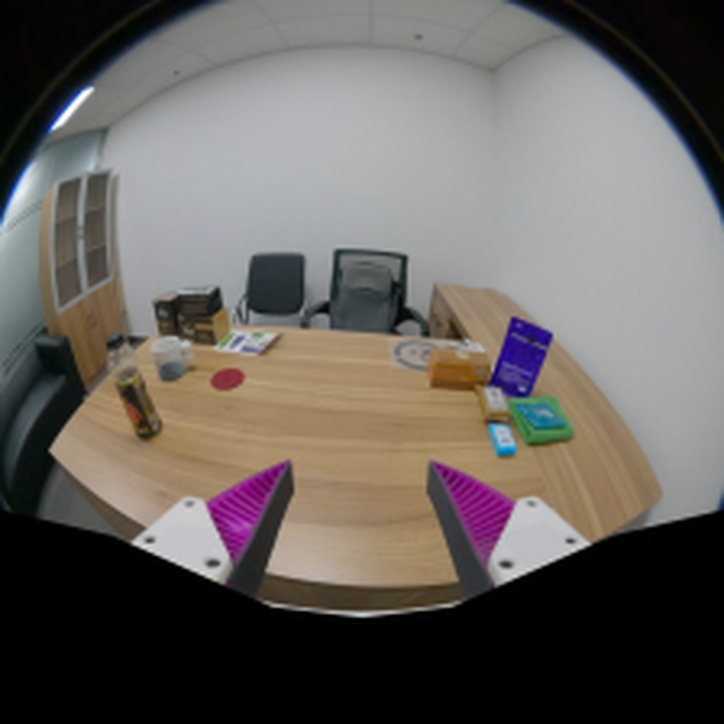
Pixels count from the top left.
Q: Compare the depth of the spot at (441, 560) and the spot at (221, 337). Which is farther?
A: Between the spot at (441, 560) and the spot at (221, 337), the one lying at greater depth is the spot at (221, 337).
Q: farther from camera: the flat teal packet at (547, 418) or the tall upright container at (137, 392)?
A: Of the flat teal packet at (547, 418) and the tall upright container at (137, 392), the one farther from the camera is the flat teal packet.
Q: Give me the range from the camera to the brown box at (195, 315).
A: The brown box at (195, 315) is at a depth of 0.740 m.
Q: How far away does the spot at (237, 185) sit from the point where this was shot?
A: Relative to the camera, the spot at (237, 185) sits at a depth of 1.578 m.
